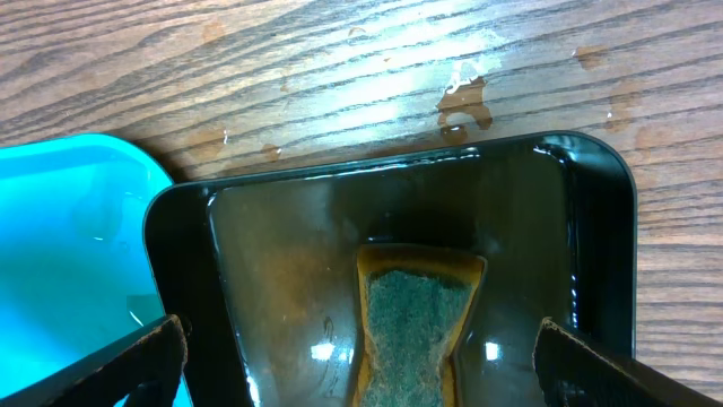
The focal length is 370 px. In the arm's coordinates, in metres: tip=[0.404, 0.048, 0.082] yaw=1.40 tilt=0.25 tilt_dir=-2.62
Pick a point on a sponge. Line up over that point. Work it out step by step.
Sponge: pixel (418, 311)
Going straight down, the gripper lands at: (387, 233)
Offset right in the image ≈ 0.016 m
Offset up in the image ≈ -0.024 m
Image right, in the arm's axes = (cos(yaw), sin(yaw)) = (cos(1.40), sin(1.40)) = (0.170, 0.985)
Image up, in the arm's axes = (-sin(yaw), cos(yaw)) = (-0.985, 0.170)
Move = offset right × image right + offset up × image up = 0.016 × (0.170, 0.985) + (-0.024) × (-0.985, 0.170) = (0.026, 0.012) m
New position = tip + move = (0.404, 0.048) + (0.026, 0.012) = (0.430, 0.060) m
Length of the move = √(0.026² + 0.012²) = 0.029 m
Lined up already (within 0.02 m)? 0.029 ≥ 0.02, so no
